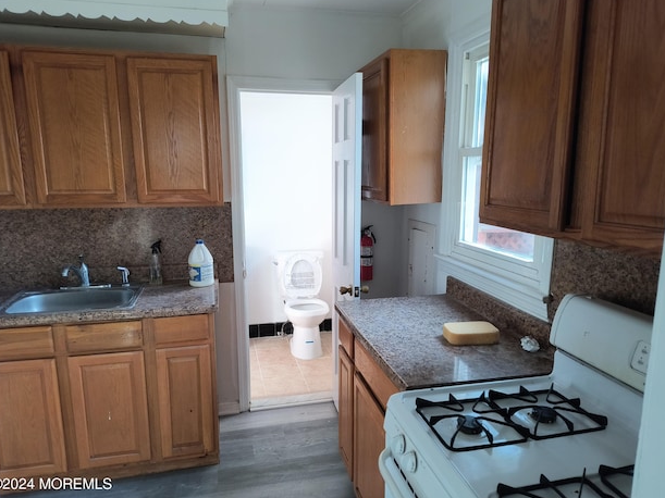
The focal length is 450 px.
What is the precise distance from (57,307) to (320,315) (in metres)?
1.79

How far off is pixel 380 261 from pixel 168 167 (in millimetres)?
1412

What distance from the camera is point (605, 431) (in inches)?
44.1

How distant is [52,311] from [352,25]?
2.27 m

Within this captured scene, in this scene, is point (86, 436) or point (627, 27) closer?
point (627, 27)

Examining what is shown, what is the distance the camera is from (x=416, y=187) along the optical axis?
2.27 meters

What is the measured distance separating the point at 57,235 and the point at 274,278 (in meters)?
1.87

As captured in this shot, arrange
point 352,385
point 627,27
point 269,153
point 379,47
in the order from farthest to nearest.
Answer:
1. point 269,153
2. point 379,47
3. point 352,385
4. point 627,27

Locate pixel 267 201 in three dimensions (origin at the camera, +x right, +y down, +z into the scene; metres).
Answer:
(-0.57, -0.41, 3.94)

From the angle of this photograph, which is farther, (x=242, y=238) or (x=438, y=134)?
(x=242, y=238)

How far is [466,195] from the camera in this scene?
219cm

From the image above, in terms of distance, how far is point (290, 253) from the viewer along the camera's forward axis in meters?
3.90

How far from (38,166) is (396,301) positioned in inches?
71.9

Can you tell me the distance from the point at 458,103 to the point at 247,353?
1.91m

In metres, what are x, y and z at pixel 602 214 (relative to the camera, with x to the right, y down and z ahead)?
(0.59, -0.07, 0.98)

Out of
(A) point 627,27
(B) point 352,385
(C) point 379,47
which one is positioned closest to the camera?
(A) point 627,27

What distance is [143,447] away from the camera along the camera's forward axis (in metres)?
2.26

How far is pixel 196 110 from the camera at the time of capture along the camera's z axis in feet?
7.53

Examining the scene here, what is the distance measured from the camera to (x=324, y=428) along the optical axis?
2.72 m

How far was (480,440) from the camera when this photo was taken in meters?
1.07

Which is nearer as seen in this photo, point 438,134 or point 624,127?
point 624,127

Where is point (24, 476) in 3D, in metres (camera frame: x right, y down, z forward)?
(-1.46, 1.08, 2.17)

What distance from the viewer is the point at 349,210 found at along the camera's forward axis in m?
2.33
